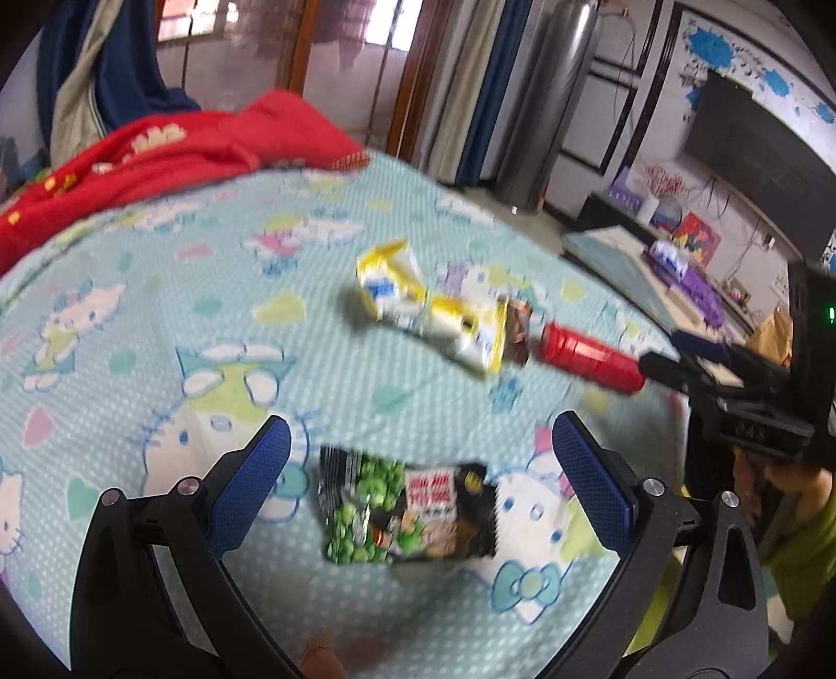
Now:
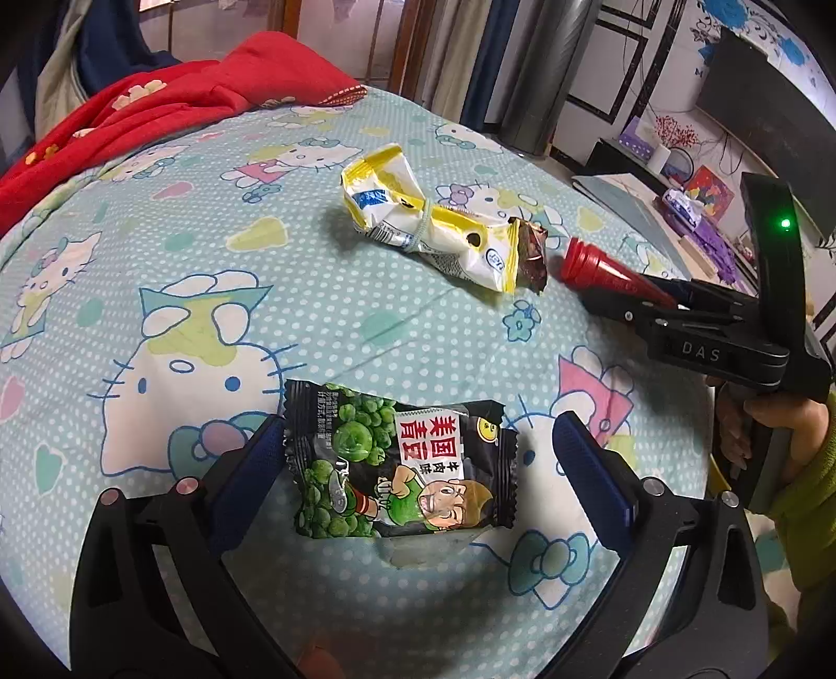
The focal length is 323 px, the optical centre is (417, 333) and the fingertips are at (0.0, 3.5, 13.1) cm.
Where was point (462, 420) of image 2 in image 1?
[455, 475]
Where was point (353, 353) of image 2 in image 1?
[367, 421]
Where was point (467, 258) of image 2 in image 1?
[460, 342]
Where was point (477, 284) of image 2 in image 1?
[468, 364]
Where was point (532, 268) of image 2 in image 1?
[516, 347]
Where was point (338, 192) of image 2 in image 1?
[349, 271]
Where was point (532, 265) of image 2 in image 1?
[515, 345]
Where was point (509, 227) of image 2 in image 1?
[497, 310]
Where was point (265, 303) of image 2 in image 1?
[291, 374]
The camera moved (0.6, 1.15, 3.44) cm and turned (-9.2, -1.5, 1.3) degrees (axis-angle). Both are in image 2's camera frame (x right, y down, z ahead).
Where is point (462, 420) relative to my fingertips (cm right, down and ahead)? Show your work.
Same point in image 1: (455, 475)
Lens distortion: small
Corrected for the turn = (455, 475) rotated by (9.2, 1.5, -1.3) degrees = (464, 416)
Disparity in y = 416 - 420 = -4 px, too small to triangulate
Depth ≈ 10.2 cm
Right of the camera ≈ 1.5 cm
Down from the camera ≈ 2.9 cm
From the fingertips = (right, down, depth) - fingertips = (1.5, 2.9, 10.2) - (0.0, 3.5, 13.1) = (1.5, -0.6, -2.9) cm
Between the fingers? maybe
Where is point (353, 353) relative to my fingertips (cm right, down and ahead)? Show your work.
Same point in image 1: (367, 421)
Lens distortion: small
Corrected for the turn = (367, 421) rotated by (9.2, 1.5, -1.3) degrees = (378, 368)
Disparity in x = 378 - 353 = 25 px
Pixels from centre = 378 - 417 = -39 px
Depth = (focal length * move right - pixels from centre * move ahead) / disparity = (323 * 0.6 - (-39) * 3.44) / 25 = (193.8 - (-134.16)) / 25 = 327.96 / 25 = 13.1 cm
Right of the camera = (x - centre x) * depth / focal length = (353 - 417) * 13.1 / 323 = -2.6 cm
Down from the camera = (y - centre y) * depth / focal length = (353 - 333) * 13.1 / 323 = 0.8 cm
From the fingertips = (right, down, depth) - fingertips = (-2.6, 0.8, 13.1) - (0.0, 3.5, 13.1) = (-2.6, -2.7, 0.0) cm
Between the fingers? no
